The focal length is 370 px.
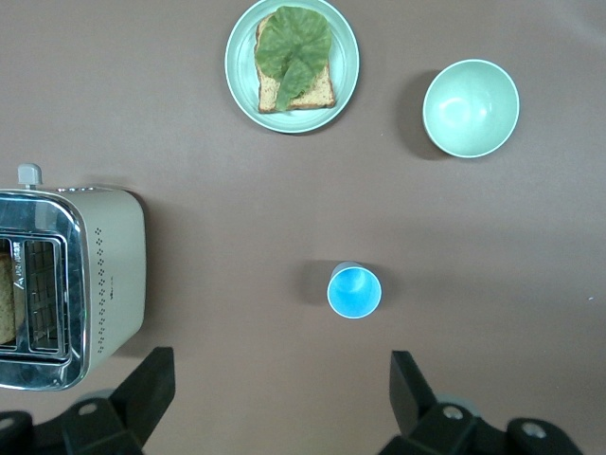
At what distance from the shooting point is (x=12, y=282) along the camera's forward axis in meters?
0.447

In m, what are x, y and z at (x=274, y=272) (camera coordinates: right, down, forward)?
(-0.053, 0.068, 0.610)

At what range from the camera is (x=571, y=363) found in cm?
62.1

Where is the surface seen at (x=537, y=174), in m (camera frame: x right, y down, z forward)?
(0.367, -0.090, 0.578)

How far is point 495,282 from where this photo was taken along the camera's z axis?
0.604 metres

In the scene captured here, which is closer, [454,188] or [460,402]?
[454,188]

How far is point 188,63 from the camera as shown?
565mm

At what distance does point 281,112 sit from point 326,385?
0.462 meters

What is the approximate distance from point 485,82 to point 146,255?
0.591 metres

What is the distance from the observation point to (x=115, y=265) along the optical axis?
506 millimetres

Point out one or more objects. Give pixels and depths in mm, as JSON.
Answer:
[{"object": "pale green bowl", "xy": [470, 107], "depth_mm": 552}, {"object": "toaster", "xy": [71, 284], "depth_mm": 443}]

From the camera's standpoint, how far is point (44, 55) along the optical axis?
0.568 meters

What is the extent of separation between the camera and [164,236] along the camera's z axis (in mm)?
605

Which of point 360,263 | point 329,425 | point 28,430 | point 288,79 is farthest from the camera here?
point 329,425

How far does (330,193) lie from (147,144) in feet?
0.998

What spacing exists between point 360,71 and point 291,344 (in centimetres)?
45.7

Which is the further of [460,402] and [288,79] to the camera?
[460,402]

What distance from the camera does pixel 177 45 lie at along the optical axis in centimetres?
56.2
